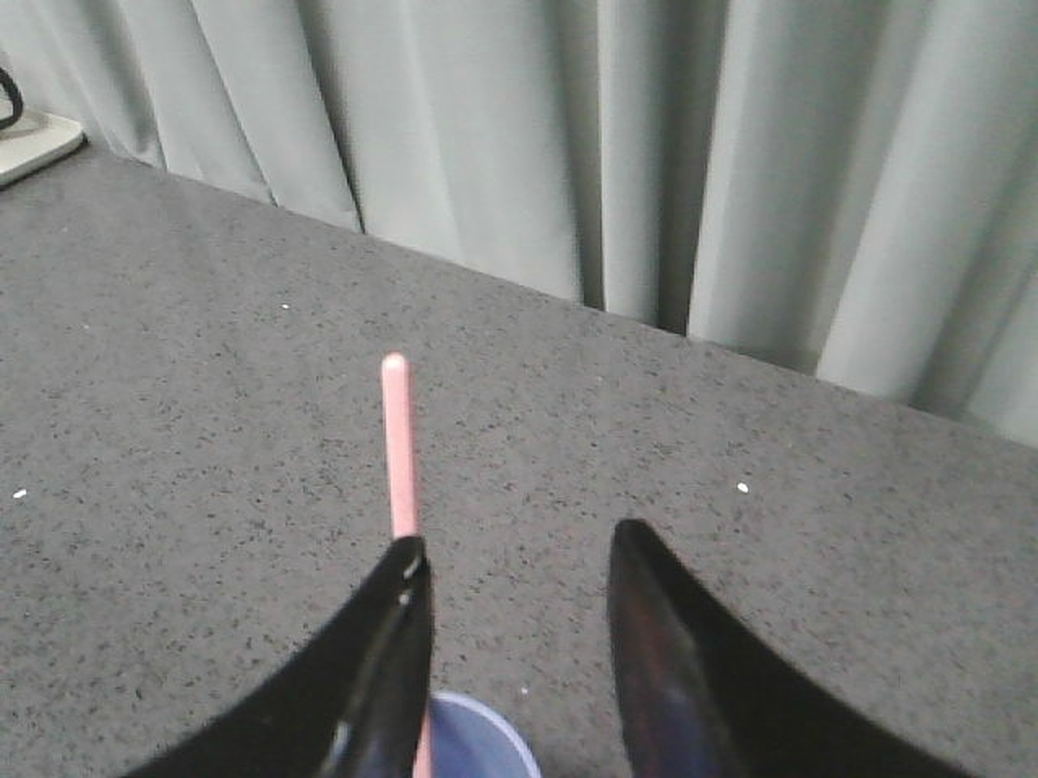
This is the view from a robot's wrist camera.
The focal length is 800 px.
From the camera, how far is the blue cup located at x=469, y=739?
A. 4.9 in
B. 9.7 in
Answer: B
